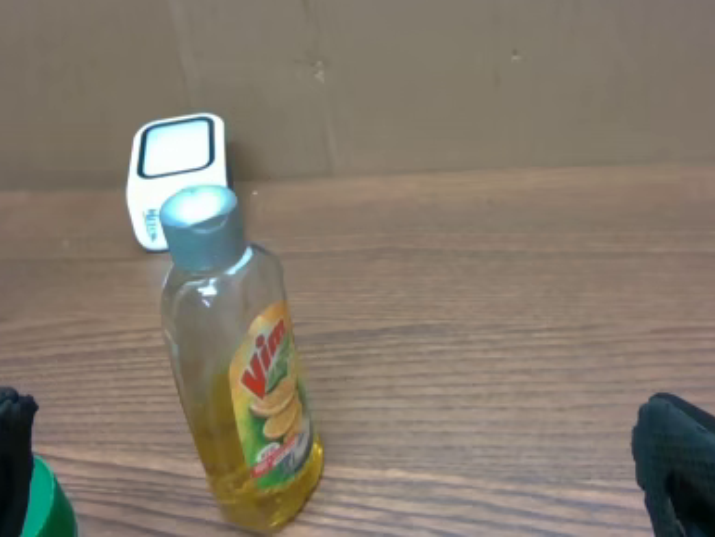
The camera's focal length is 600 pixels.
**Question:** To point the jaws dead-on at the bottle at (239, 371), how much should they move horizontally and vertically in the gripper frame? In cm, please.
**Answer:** left 4.5 / down 9.4

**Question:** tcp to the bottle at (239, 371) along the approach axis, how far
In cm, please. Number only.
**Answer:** 12.2

